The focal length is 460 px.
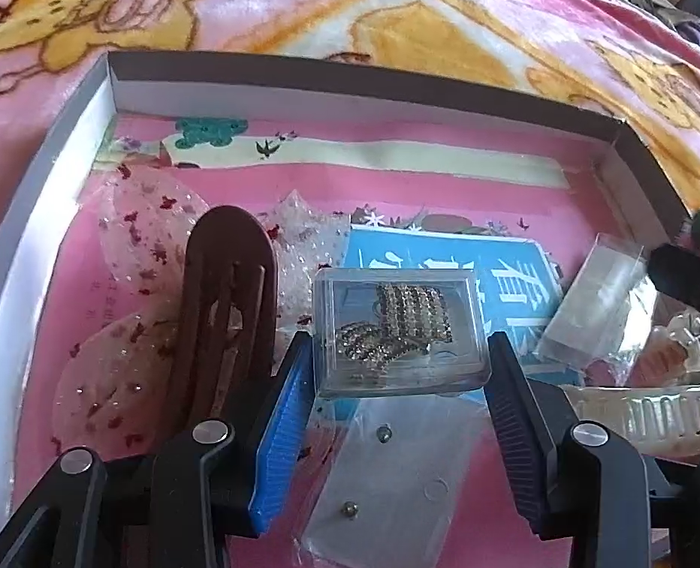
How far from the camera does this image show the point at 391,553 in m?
0.122

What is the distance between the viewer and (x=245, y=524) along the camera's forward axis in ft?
0.227

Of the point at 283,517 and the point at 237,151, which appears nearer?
the point at 283,517

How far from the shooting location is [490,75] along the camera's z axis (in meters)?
0.306

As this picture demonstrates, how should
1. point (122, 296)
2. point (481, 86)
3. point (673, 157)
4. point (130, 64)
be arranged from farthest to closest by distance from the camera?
point (673, 157) > point (481, 86) > point (130, 64) > point (122, 296)

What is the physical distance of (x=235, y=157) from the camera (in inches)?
8.18

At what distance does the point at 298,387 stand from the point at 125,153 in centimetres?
15.9

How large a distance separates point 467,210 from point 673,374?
12.4 centimetres

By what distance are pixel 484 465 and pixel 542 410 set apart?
7.4 centimetres

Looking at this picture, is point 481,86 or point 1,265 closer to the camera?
point 1,265

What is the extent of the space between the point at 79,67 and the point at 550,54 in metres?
0.387

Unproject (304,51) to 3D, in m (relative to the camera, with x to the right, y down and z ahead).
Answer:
(-0.033, -0.151, 0.275)

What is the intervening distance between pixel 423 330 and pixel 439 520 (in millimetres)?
62

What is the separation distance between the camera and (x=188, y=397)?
4.84 inches

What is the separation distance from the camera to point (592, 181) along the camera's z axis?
0.253m

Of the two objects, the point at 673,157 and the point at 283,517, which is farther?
the point at 673,157

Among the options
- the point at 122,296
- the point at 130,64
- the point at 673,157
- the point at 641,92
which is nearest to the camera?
the point at 122,296

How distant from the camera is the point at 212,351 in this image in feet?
0.411

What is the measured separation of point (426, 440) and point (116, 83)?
8.40 inches

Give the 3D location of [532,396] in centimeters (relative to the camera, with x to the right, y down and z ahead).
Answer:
(3.7, 2.4, 8.8)

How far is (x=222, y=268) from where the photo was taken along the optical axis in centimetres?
12.7

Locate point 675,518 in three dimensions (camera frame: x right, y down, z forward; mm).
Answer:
(55, 44, 59)

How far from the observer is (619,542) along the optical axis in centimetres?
5.0
